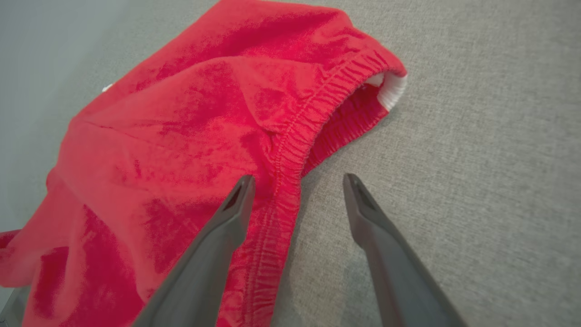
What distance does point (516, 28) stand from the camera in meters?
0.135

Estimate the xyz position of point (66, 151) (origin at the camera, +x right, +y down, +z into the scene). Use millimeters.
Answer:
(-149, -7, 144)

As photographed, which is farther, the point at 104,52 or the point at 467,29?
the point at 104,52

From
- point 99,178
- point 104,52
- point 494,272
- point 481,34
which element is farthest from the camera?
point 104,52

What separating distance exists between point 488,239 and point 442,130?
2.34 inches

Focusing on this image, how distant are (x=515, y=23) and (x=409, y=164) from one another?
124 mm

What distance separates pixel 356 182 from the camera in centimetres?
9.9

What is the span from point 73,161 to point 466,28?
27.0cm

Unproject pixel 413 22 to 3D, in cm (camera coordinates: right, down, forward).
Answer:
(9.1, -10.2, 15.9)

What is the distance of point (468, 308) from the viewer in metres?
0.094

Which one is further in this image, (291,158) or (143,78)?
(143,78)

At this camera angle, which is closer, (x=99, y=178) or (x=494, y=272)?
(x=494, y=272)

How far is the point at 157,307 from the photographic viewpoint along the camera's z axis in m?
0.054

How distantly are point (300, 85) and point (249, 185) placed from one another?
56 mm

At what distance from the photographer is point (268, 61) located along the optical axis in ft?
0.402

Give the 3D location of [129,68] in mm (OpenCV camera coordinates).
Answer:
(-191, -113, 262)

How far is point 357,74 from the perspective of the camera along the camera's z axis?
0.104 meters

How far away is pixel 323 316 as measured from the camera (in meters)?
0.112

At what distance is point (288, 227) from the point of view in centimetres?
11.5

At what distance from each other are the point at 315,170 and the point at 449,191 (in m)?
0.071

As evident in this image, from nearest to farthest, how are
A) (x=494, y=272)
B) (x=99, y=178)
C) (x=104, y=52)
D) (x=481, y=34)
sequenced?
(x=494, y=272)
(x=99, y=178)
(x=481, y=34)
(x=104, y=52)

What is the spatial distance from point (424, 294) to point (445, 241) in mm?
64

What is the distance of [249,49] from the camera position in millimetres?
141
